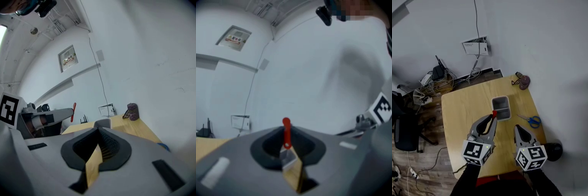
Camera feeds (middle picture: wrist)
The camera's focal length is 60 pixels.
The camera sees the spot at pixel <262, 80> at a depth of 82.8 cm.
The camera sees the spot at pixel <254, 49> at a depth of 68.9 cm.
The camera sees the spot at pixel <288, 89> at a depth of 47.0 cm.
